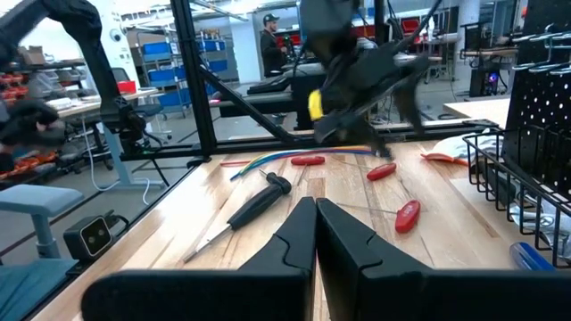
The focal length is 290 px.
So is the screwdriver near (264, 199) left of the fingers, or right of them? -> left
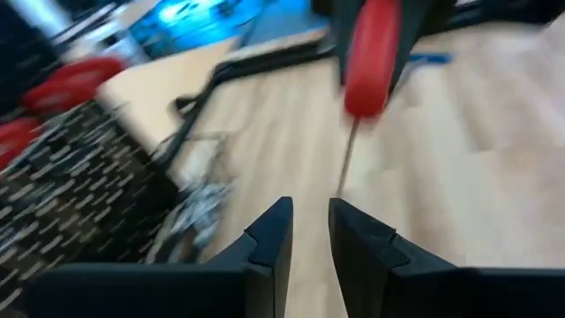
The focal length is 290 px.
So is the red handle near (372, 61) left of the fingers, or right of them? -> right
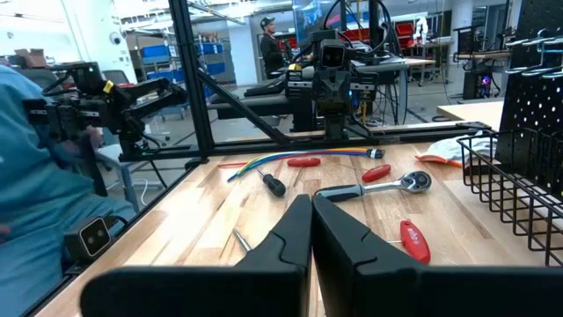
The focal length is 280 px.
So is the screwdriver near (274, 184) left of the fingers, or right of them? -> left
